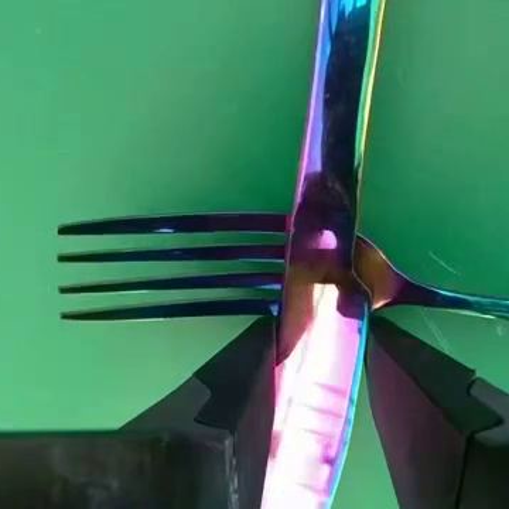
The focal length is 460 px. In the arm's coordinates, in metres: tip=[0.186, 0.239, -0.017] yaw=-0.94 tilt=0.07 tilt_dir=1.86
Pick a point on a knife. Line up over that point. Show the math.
Knife: at (320, 359)
Spot straight below the gripper: (330, 338)
Offset right in the picture ≈ -0.003 m
Offset up in the picture ≈ 0.000 m
Picture right, in the arm's axes = (cos(yaw), sin(yaw)) = (cos(-0.94), sin(-0.94)) = (0.590, -0.808)
Picture up, in the arm's axes = (-sin(yaw), cos(yaw)) = (0.808, 0.590)
Move = offset right * picture right + offset up * picture up = -0.003 * (0.590, -0.808) + 0.000 * (0.808, 0.590) = (-0.002, 0.002) m
New position = tip + move = (0.186, 0.239) + (-0.002, 0.002) = (0.184, 0.241) m
Distance to move = sqrt((-0.002)^2 + 0.002^2) = 0.003 m
Lined up to begin with (within 0.02 m)? 0.003 < 0.02, so yes
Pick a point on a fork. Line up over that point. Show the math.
Fork: at (183, 255)
Spot straight below the gripper: (330, 338)
Offset right in the picture ≈ -0.033 m
Offset up in the picture ≈ 0.021 m
Picture right, in the arm's axes = (cos(yaw), sin(yaw)) = (cos(-0.94), sin(-0.94)) = (0.590, -0.808)
Picture up, in the arm's axes = (-sin(yaw), cos(yaw)) = (0.808, 0.590)
Move = offset right * picture right + offset up * picture up = -0.033 * (0.590, -0.808) + 0.021 * (0.808, 0.590) = (-0.003, 0.039) m
New position = tip + move = (0.186, 0.239) + (-0.003, 0.039) = (0.183, 0.278) m
Distance to move = sqrt((-0.003)^2 + 0.039^2) = 0.039 m
Lined up to begin with (within 0.02 m)? 0.039 >= 0.02, so no
